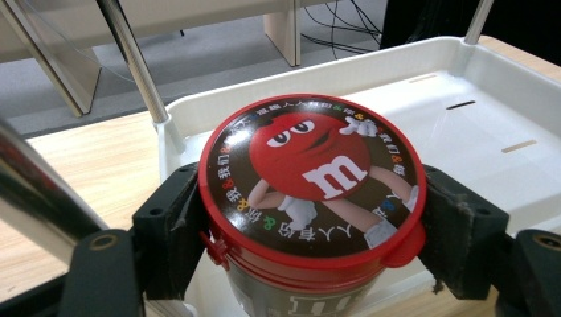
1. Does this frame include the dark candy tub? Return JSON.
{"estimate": true}
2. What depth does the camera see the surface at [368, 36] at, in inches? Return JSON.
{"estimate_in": 70.5}
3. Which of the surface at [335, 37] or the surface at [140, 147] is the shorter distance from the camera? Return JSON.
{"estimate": "surface at [140, 147]"}
